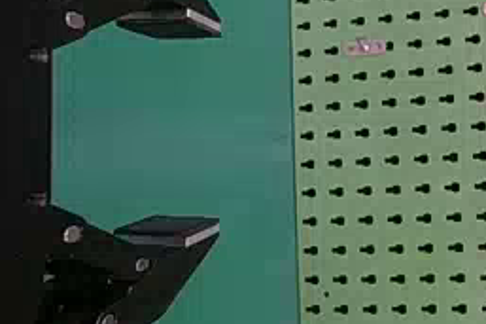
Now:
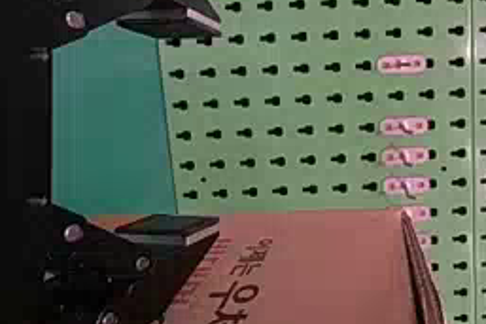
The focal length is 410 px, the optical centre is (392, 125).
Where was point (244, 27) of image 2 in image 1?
[371, 150]
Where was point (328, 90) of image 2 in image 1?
[448, 209]
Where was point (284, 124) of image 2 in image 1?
[405, 241]
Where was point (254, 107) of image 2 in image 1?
[377, 225]
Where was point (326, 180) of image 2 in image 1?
[445, 300]
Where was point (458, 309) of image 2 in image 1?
out of view
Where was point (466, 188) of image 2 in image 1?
out of view
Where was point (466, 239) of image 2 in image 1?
out of view
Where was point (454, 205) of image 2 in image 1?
out of view
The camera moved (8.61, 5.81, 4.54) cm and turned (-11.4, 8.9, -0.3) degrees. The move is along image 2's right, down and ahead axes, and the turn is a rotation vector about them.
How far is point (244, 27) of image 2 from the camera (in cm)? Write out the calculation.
Same point in image 1: (371, 150)
Lens distortion: small
With the camera's turn undone = (371, 150) rotated by (11.4, -8.9, 0.3) degrees = (306, 67)
Parallax in x = 306 - 244 = 62 px
Pixels from centre = 306 - 392 = -86 px
Depth = (focal length * move right - pixels from centre * move ahead) / parallax = (410 * 8.61 - (-86) * 4.54) / 62 = (3530.1 - (-390.44)) / 62 = 3920.54 / 62 = 63.2 cm
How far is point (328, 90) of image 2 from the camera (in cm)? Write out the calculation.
Same point in image 1: (448, 209)
Lens distortion: small
With the camera's turn undone = (448, 209) rotated by (11.4, -8.9, 0.3) degrees = (383, 126)
Parallax in x = 383 - 328 = 55 px
Pixels from centre = 383 - 392 = -9 px
Depth = (focal length * move right - pixels from centre * move ahead) / parallax = (410 * 8.61 - (-9) * 4.54) / 55 = (3530.1 - (-40.86)) / 55 = 3570.96 / 55 = 64.9 cm
